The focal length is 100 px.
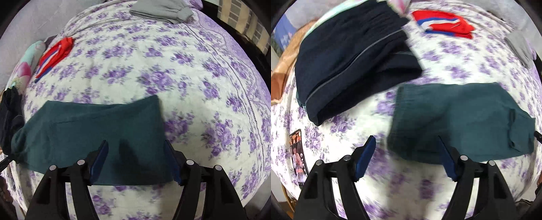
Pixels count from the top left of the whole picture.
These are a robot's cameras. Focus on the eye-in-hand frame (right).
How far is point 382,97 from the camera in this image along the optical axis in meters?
0.171

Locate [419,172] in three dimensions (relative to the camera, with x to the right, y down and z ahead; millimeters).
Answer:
(22, 94, 141)

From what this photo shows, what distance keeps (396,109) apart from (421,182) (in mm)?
124

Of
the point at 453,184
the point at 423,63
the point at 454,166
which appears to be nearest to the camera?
the point at 454,166

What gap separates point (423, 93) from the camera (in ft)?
0.549

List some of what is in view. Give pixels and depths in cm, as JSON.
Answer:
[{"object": "pants", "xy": [462, 122], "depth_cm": 15.2}, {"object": "dark garment", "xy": [352, 62], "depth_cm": 12.2}]

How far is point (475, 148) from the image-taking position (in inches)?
5.62

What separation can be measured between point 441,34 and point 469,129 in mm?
300

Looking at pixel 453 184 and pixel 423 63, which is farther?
pixel 423 63

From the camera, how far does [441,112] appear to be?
0.156 m

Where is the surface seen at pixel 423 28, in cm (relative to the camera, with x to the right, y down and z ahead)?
(5.8, -27.2, 25.8)

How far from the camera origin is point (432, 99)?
16.2cm

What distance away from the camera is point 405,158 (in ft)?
0.463

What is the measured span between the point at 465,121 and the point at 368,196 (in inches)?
8.02

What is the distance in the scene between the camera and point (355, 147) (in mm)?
145

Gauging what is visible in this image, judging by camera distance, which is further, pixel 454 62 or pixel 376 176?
pixel 454 62

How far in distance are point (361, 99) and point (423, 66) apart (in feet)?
0.465

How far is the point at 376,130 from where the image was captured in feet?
0.505
